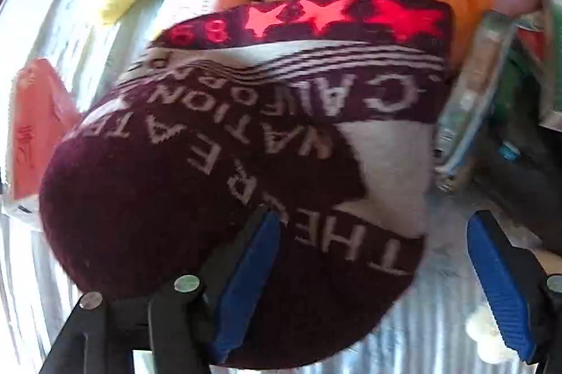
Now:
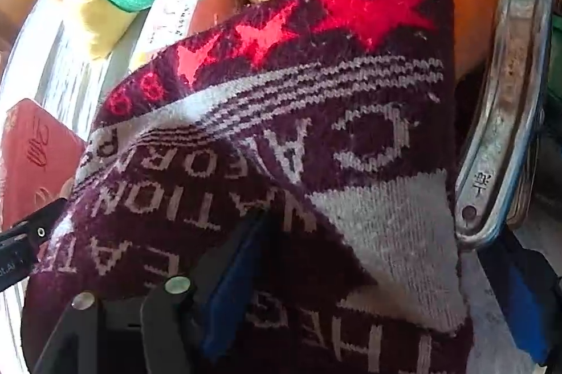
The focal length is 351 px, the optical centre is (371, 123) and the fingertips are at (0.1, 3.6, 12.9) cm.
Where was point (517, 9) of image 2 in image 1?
[490, 34]
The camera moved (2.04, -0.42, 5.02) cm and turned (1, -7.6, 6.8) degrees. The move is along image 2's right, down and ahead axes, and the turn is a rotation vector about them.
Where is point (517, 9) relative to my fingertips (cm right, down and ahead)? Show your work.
In image 1: (490, 34)
Lens distortion: too large to triangulate
Depth by eye ≈ 10.9 cm
Right of the camera ≈ 5.1 cm
Down from the camera ≈ -3.9 cm
From the fingertips = (right, down, depth) - fingertips = (5.1, -3.9, 10.9) - (0.1, 3.6, 12.9) = (5.0, -7.5, -2.0) cm
Between the fingers? no
